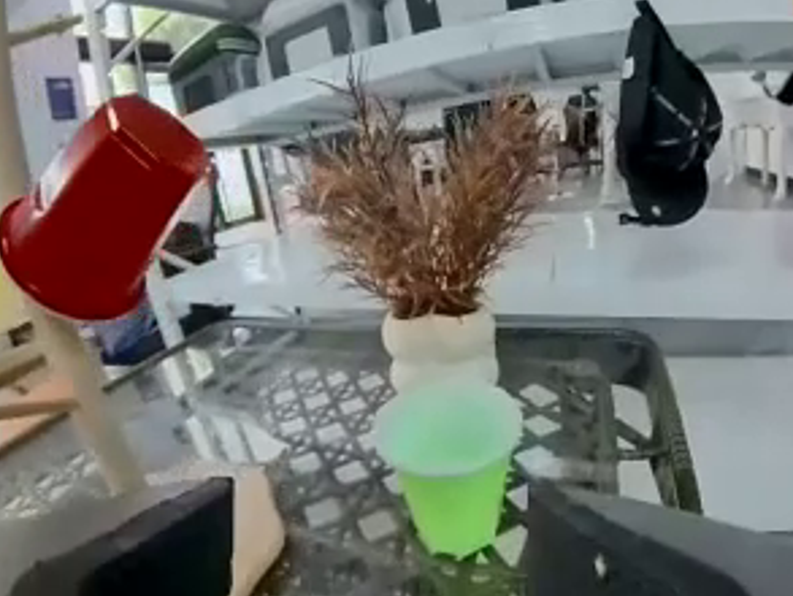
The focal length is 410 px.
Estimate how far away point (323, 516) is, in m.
0.255
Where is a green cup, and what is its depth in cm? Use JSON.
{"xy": [447, 434], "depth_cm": 18.4}
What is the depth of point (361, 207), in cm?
30.4
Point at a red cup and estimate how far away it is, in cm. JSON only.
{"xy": [79, 242], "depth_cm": 13.2}
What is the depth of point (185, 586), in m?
0.065
